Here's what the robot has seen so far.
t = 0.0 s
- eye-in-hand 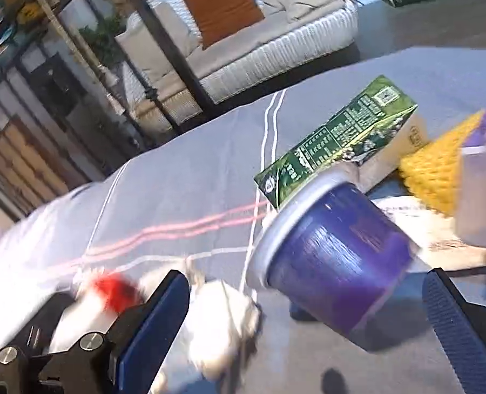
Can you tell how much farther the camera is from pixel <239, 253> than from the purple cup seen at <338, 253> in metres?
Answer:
0.138m
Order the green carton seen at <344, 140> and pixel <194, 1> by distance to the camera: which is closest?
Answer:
The green carton seen at <344, 140>
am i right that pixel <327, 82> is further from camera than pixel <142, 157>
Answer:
No
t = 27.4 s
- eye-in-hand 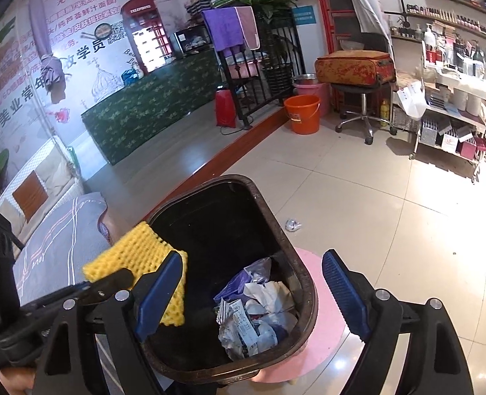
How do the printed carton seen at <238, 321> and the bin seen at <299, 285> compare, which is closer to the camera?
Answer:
The bin
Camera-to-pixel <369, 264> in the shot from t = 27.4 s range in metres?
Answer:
0.685m
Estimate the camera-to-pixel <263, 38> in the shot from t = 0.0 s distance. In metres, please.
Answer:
1.224m
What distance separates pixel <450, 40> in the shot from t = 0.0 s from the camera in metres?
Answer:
1.141m
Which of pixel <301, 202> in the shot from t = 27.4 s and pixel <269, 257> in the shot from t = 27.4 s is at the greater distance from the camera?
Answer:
Pixel <301, 202> in the shot from t = 27.4 s
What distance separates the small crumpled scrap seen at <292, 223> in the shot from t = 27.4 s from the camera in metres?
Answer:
0.945m
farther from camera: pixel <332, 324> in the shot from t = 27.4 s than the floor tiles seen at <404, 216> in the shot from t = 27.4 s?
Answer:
No
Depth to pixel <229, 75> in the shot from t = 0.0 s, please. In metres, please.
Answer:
1.253m
